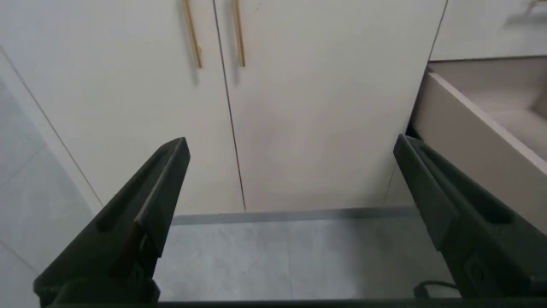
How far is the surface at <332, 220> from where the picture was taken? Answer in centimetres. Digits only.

93.8

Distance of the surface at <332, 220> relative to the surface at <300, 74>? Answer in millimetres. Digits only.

549

